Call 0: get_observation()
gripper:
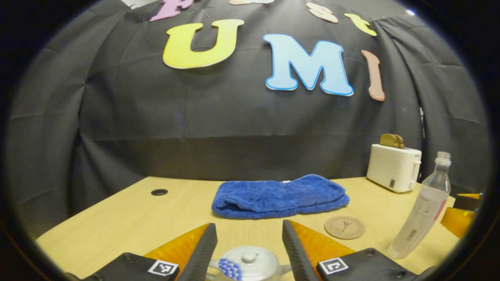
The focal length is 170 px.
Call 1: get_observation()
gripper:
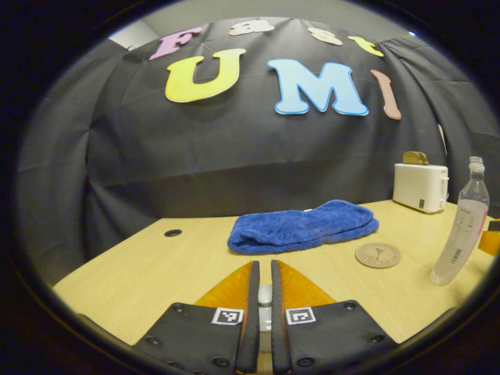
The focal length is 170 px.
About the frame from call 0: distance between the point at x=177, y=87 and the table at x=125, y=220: 54.5 cm
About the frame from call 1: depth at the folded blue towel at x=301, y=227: 36.2 cm
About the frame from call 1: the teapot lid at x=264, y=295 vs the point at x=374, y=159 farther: the point at x=374, y=159
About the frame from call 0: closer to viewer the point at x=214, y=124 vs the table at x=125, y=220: the table at x=125, y=220
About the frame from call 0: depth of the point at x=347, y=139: 61.1 cm
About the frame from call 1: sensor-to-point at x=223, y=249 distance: 35.9 cm
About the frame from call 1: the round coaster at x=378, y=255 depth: 21.7 cm
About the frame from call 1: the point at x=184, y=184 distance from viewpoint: 58.3 cm
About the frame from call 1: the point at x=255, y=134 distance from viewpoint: 55.2 cm
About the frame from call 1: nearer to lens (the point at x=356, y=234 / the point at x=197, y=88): the point at x=356, y=234
